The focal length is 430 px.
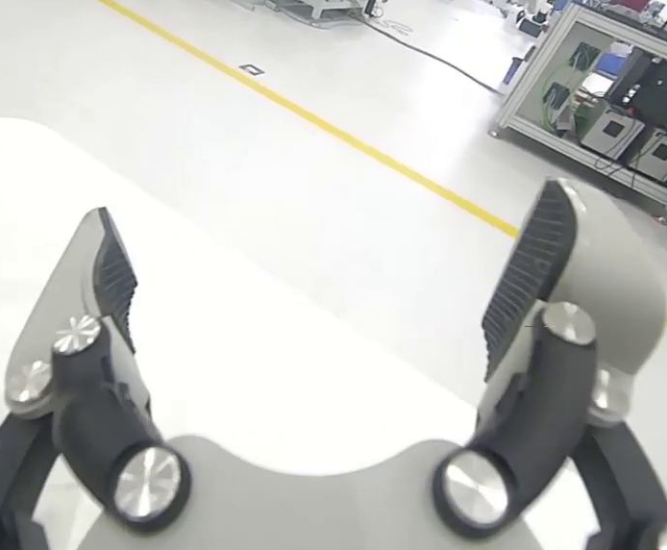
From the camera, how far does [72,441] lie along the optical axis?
6.9cm

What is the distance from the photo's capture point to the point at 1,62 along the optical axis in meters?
1.575

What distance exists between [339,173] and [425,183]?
0.492 metres

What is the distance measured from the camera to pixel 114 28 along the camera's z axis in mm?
2124

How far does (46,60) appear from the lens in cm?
170.9

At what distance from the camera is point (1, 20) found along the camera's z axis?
177.8 cm

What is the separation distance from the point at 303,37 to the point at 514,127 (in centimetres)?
174.7

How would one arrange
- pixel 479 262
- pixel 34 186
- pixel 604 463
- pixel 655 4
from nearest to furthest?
1. pixel 604 463
2. pixel 34 186
3. pixel 479 262
4. pixel 655 4

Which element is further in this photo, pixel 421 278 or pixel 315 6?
pixel 315 6

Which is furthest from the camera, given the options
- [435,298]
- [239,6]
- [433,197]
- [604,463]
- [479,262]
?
[239,6]

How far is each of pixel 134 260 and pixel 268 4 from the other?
12.623 feet

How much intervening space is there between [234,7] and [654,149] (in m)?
3.195

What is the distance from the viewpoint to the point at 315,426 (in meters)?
0.361

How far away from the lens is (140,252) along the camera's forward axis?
1.332ft

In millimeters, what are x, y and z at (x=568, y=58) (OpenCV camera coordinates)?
(1517, -1397, 2567)

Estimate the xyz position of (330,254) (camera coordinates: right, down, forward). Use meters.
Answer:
(-0.015, -0.090, 1.548)

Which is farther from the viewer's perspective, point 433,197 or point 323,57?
point 323,57

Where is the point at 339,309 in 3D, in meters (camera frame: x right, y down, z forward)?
(0.017, 0.089, 1.398)

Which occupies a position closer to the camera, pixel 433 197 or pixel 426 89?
pixel 433 197

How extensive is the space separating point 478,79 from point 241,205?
130.38 inches

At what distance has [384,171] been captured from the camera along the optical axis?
208.6 cm

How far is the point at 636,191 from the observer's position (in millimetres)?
2985

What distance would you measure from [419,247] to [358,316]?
514mm
